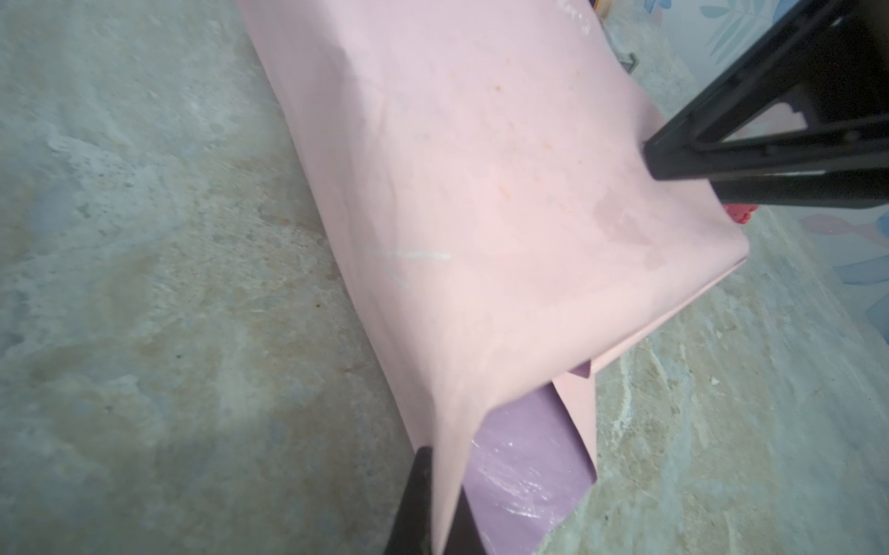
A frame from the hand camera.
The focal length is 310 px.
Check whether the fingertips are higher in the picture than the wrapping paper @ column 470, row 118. no
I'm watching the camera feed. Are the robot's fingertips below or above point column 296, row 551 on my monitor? above
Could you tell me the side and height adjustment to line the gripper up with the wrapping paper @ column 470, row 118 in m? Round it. 0.01 meters right and 0.09 meters up
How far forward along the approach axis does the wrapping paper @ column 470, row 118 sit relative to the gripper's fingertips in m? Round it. 0.02 meters
